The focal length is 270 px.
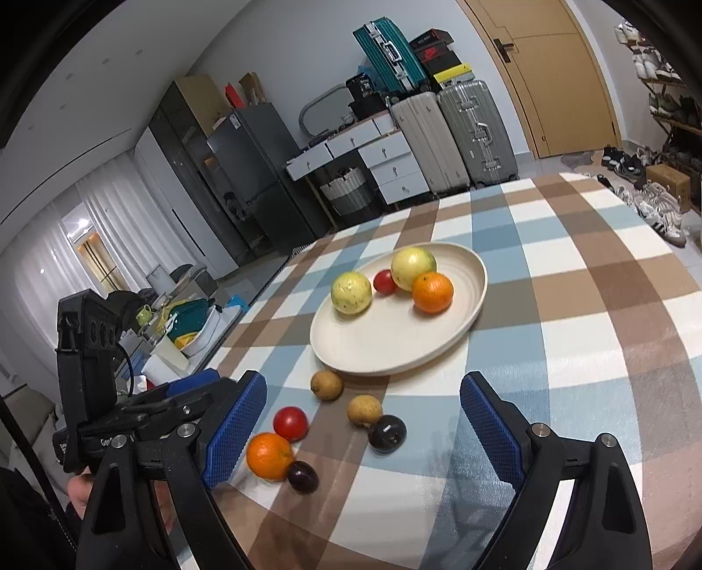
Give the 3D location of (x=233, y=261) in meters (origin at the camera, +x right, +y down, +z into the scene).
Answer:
(-1.627, -0.532, 3.048)

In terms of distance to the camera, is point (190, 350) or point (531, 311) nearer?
point (531, 311)

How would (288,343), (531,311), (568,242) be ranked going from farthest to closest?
1. (288,343)
2. (568,242)
3. (531,311)

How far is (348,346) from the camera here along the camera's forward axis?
287mm

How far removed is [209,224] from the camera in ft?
8.942

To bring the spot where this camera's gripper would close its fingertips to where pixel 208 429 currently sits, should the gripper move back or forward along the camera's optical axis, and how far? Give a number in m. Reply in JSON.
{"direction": "back", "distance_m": 0.058}

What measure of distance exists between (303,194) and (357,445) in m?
2.318

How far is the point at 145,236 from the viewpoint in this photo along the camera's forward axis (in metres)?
2.547

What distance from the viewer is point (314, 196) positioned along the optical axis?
224.8 centimetres

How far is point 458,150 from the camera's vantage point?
149.8 cm

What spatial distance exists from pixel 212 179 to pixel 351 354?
2883 millimetres

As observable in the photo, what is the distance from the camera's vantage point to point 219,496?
19.1 centimetres

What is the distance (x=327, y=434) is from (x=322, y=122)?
2470mm

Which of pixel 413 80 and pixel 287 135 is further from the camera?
pixel 287 135

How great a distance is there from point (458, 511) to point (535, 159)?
8.030 feet

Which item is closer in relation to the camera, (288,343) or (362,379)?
(362,379)

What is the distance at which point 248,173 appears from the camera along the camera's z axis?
2.022 meters

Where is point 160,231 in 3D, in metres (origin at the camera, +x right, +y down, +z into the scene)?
(-2.724, -0.963, 2.741)

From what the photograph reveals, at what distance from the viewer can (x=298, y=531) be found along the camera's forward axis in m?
0.143

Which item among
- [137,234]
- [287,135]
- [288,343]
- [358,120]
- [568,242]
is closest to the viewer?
[568,242]

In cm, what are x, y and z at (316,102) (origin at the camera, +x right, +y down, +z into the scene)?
(-41.4, -174.0, 182.4)

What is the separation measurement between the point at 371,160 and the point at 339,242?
4.706ft

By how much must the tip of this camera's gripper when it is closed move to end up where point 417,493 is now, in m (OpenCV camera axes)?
(0.033, 0.085, 0.011)

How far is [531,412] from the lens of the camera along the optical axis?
144mm

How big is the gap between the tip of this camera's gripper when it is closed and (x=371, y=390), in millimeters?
108

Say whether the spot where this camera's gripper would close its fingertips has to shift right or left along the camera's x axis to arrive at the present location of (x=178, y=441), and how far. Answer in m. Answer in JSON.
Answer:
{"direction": "left", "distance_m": 0.060}

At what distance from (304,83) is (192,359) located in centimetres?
235.8
